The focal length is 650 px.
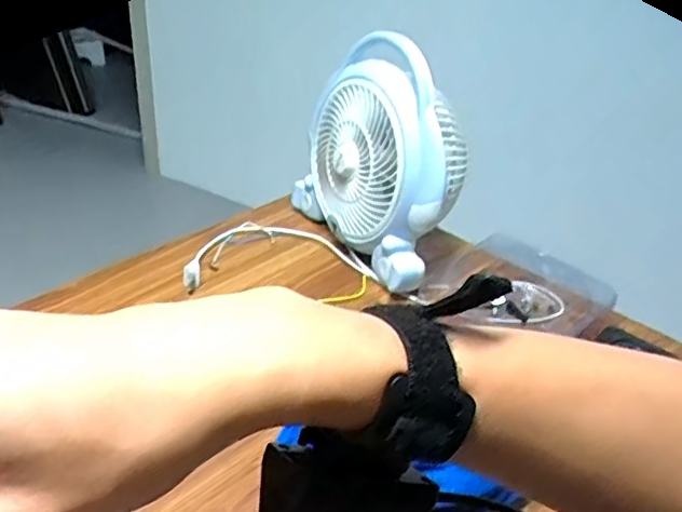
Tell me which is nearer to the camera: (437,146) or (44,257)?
(437,146)

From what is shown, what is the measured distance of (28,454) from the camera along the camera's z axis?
0.584 ft

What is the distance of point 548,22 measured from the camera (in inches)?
39.29

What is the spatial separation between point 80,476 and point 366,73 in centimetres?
67.0

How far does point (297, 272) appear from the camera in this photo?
2.700 ft

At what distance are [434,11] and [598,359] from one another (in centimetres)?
130.6

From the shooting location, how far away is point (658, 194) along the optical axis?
0.620 metres

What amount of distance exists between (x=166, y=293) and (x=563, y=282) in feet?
1.572

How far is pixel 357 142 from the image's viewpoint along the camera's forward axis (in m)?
0.785

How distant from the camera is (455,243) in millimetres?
913

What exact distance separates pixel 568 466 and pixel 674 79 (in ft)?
1.477

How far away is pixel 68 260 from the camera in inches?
69.00

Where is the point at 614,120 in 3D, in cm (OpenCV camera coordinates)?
(32.7, -16.2, 78.2)

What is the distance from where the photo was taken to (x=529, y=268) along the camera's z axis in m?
0.841

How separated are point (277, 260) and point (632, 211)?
0.417 metres

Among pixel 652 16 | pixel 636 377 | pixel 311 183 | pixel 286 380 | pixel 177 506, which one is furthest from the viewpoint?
pixel 311 183

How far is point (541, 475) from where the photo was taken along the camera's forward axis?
26.3 centimetres

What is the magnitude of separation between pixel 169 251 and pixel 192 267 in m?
0.060

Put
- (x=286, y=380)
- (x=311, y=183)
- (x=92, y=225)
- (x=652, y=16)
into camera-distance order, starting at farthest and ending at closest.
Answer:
(x=92, y=225) > (x=311, y=183) > (x=652, y=16) > (x=286, y=380)

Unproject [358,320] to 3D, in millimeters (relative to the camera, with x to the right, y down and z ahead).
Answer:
(7, 24, 241)

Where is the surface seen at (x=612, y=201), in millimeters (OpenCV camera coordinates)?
(316, -63, 760)

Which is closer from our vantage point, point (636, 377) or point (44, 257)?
point (636, 377)

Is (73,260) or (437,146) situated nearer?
(437,146)
